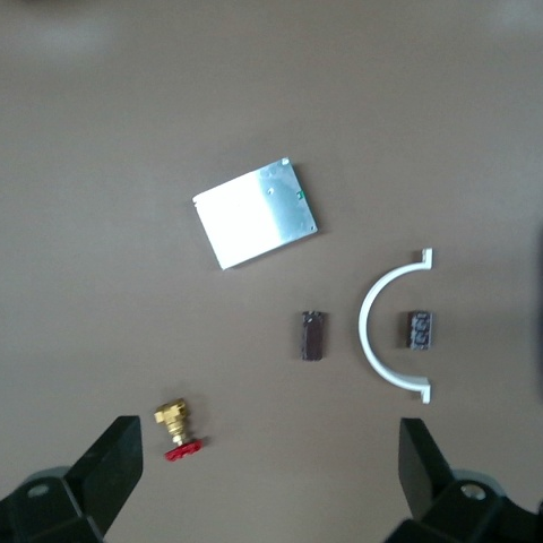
Operator: For alignment with the white curved bracket near (415, 384), what lateral step should the arm take?
(A) left: 0.163 metres
(B) right: 0.163 metres
Robot: (B)
Operator: Whether the metal plate near (255, 214) is to the gripper's right.
(A) Yes
(B) No
Robot: (B)
Operator: Where does the metal plate near (255, 214) lie vertically with respect to the gripper's line of approach, according to the wrist camera?
(A) up: 0.105 metres
(B) down: 0.105 metres
Robot: (A)
Operator: Where along the depth axis is the white curved bracket near (415, 384), counting from the camera?
(A) 0.568 metres
(B) 0.871 metres
(C) 0.371 metres
(D) 0.242 metres
Robot: (A)
